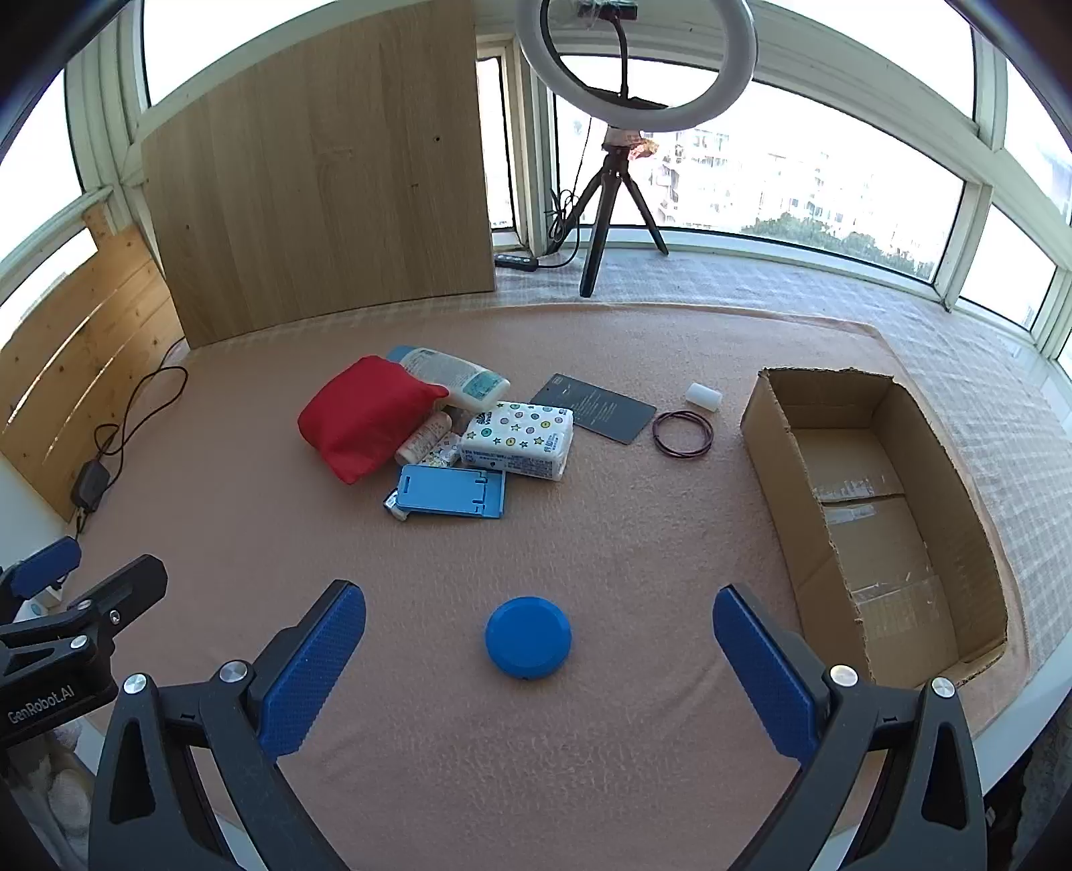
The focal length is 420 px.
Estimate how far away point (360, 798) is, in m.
0.17
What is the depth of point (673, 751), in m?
0.18
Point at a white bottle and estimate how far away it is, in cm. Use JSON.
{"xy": [474, 388], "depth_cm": 30.9}
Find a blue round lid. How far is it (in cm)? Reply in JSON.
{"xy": [526, 636], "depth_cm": 22.1}
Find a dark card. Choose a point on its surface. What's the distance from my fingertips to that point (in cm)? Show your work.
Where the fingertips would meet: pixel (541, 579), depth ≈ 12.9 cm
Dark card: pixel (604, 413), depth ≈ 34.0 cm
Forward = object depth - fingertip depth = 34.0 - 12.9 = 21.1 cm
Right of the fingertips ≈ 5.4 cm
Down from the fingertips ≈ -8.0 cm
Distance = √(forward² + right² + down²) = √(21.1² + 5.4² + (-8.0)²) = 23.2 cm
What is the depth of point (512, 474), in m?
0.31
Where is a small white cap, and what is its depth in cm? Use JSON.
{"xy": [697, 394], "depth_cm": 33.8}
